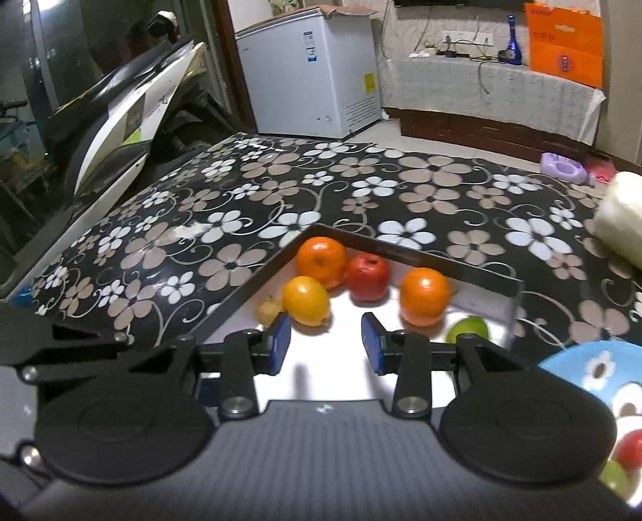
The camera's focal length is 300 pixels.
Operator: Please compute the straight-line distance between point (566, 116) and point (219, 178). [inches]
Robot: 62.2 inches
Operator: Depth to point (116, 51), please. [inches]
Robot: 58.6 inches
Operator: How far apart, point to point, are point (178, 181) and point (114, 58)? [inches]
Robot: 83.7 inches
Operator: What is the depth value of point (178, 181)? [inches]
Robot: 20.6 inches
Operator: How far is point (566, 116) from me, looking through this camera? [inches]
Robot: 40.0 inches
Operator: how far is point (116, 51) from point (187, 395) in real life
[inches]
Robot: 103.7 inches
